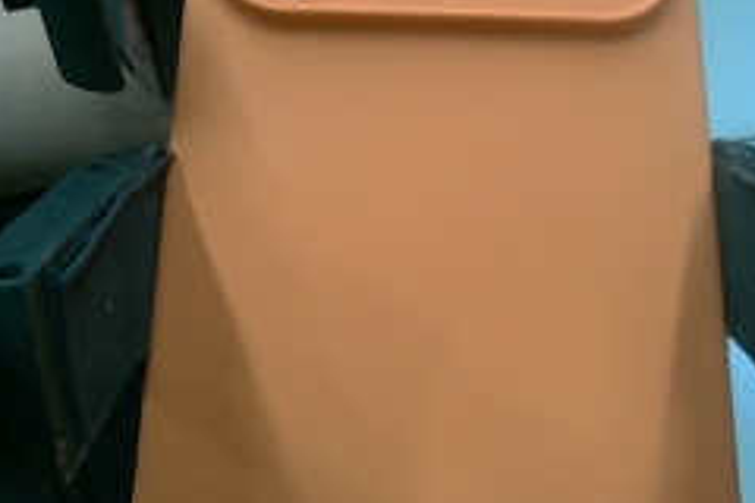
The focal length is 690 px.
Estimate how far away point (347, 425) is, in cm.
7.6
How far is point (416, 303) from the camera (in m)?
0.08
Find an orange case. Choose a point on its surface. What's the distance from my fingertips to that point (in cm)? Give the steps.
Where the fingertips would meet: at (433, 206), depth ≈ 11.2 cm
Orange case: at (438, 366), depth ≈ 7.7 cm
Forward = object depth - fingertip depth = 7.7 - 11.2 = -3.5 cm
Right of the fingertips ≈ -0.2 cm
Down from the fingertips ≈ 1.6 cm
Distance = sqrt(forward^2 + right^2 + down^2) = sqrt((-3.5)^2 + (-0.2)^2 + 1.6^2) = 3.9 cm
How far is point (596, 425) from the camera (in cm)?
7.6
